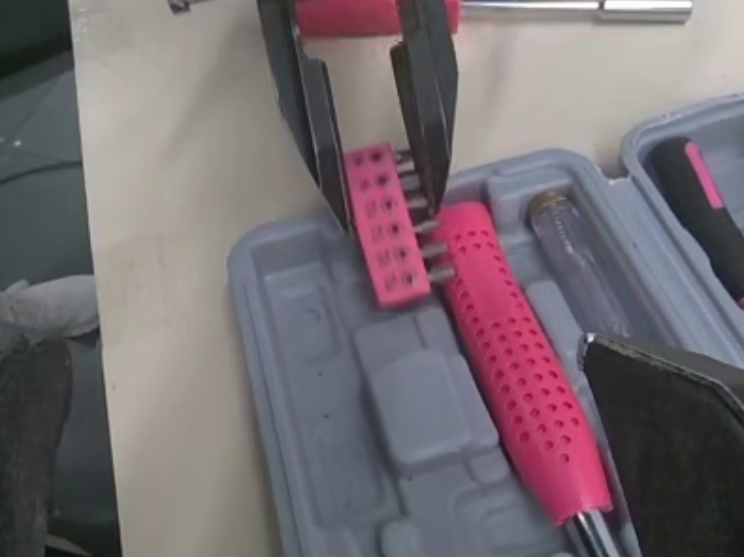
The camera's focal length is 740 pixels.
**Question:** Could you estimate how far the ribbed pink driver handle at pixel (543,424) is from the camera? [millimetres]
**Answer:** Roughly 191mm.

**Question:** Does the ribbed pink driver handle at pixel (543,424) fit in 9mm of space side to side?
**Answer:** Nope.

